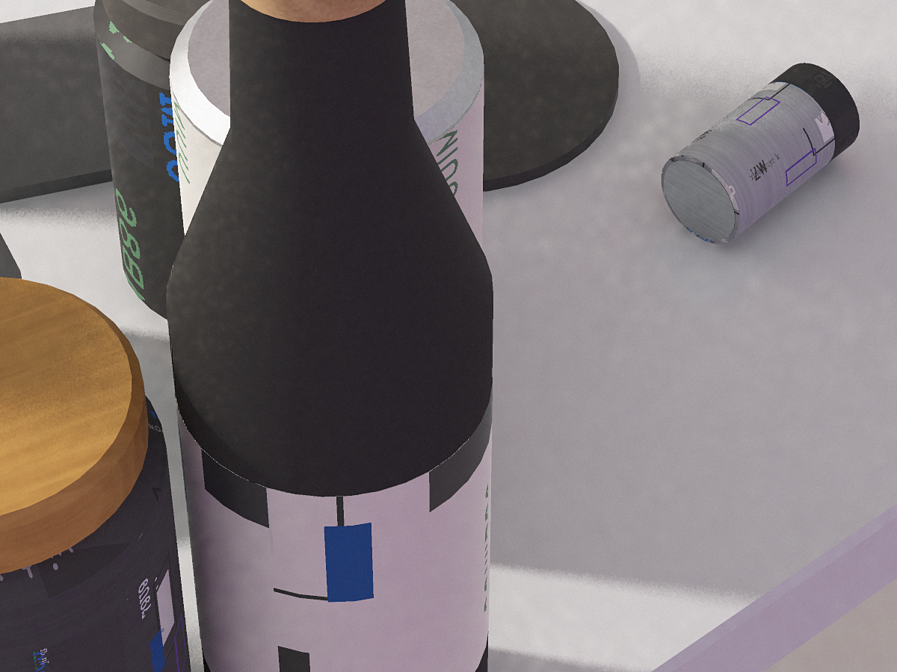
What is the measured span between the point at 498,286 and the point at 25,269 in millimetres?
121

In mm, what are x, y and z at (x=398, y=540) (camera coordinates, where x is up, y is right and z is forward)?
(-38, -9, 523)

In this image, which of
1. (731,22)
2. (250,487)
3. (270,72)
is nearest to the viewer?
(270,72)

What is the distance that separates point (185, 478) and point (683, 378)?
7.24 inches

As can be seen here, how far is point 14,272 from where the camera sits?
0.65 meters

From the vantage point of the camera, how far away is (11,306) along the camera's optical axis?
1.706ft

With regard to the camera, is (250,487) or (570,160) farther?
(570,160)

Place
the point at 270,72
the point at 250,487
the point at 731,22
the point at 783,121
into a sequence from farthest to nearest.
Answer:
the point at 731,22
the point at 783,121
the point at 250,487
the point at 270,72

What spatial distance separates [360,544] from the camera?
52.0 centimetres

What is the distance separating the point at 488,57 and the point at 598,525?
165 millimetres

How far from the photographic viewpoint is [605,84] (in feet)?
2.48

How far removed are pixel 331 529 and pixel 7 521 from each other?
0.208 feet

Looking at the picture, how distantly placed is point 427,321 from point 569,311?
21.3cm

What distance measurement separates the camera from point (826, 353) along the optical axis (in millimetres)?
693

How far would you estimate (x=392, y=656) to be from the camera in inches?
21.55

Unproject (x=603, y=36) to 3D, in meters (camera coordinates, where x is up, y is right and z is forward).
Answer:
(0.083, 0.043, 0.771)

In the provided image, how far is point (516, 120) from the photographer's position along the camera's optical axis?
2.452ft

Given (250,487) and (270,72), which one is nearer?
(270,72)

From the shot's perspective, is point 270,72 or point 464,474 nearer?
point 270,72

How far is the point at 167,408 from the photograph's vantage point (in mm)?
681

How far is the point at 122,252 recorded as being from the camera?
2.290ft

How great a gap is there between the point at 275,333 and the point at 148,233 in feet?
0.63

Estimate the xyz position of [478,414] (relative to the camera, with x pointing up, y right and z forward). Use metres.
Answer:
(-0.014, 0.005, 0.520)
